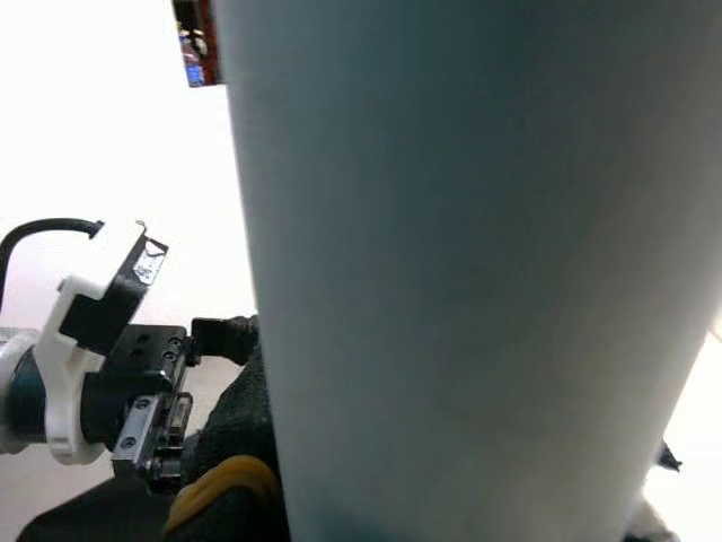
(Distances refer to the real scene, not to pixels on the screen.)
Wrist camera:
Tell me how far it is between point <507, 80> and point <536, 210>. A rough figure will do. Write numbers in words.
One centimetre
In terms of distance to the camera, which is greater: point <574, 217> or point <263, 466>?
Point <263, 466>
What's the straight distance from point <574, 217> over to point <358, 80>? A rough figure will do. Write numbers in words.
Two centimetres
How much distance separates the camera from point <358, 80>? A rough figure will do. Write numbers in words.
Four centimetres
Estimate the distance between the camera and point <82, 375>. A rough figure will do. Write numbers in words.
Nineteen centimetres
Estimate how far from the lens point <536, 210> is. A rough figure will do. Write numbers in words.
Four centimetres
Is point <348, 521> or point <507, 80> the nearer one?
Point <507, 80>
